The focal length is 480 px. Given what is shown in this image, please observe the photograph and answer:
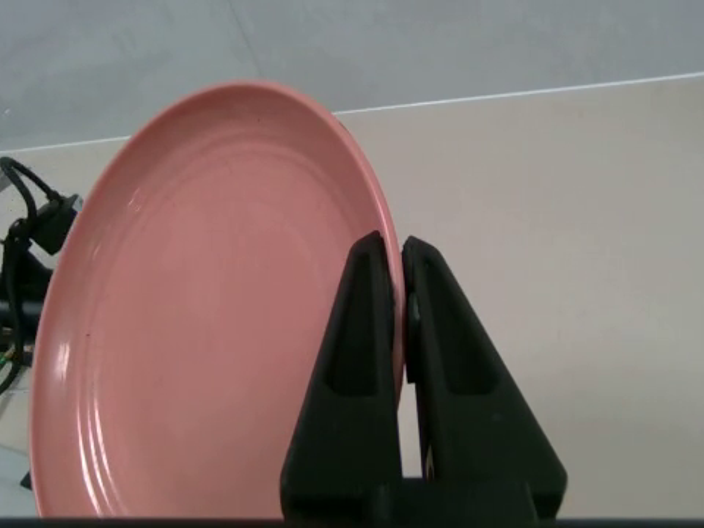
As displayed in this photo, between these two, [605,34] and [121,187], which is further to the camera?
[605,34]

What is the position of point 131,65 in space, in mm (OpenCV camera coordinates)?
(-394, -354, 858)

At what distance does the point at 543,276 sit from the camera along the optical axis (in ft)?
1.320

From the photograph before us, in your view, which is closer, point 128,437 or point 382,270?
point 382,270

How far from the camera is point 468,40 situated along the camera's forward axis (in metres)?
0.611

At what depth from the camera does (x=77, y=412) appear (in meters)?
0.182

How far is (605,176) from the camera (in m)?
0.468

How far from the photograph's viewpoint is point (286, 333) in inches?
5.84

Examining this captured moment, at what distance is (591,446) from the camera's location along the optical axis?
0.966 feet

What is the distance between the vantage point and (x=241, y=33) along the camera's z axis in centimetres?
73.1

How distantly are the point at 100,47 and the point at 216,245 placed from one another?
871 mm

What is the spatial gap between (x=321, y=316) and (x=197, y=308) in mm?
53

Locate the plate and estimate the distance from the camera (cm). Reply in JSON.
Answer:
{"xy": [188, 307], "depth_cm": 17.1}

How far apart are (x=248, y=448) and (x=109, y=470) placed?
0.063 metres

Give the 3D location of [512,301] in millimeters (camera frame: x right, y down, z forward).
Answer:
(132, 31, 393)

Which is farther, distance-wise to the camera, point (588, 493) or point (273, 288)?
point (588, 493)

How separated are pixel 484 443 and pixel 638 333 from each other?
327 mm

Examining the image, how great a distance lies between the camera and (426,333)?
0.090m
